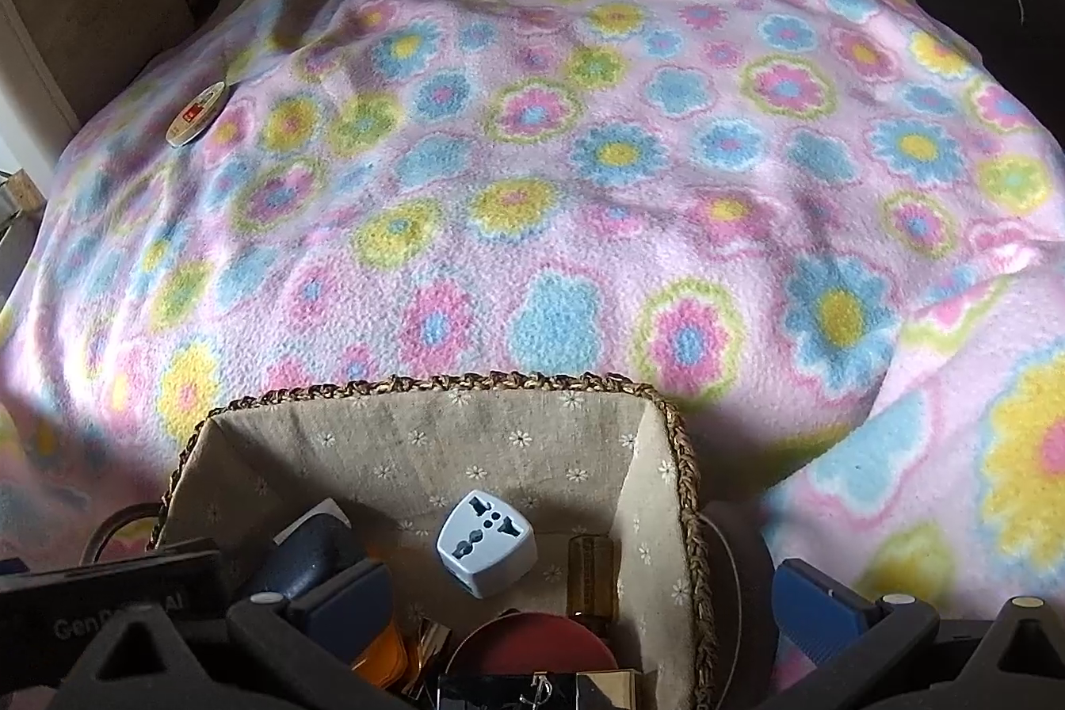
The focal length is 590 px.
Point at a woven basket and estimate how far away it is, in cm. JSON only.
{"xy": [429, 389], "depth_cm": 23.2}
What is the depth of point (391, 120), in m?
0.376
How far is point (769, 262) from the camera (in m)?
0.248
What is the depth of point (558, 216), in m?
0.283
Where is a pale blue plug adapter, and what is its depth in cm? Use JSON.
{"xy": [486, 542], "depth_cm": 24.2}
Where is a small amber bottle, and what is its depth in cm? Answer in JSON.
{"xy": [592, 578], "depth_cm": 26.3}
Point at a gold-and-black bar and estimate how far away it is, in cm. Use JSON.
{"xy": [540, 694], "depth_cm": 20.3}
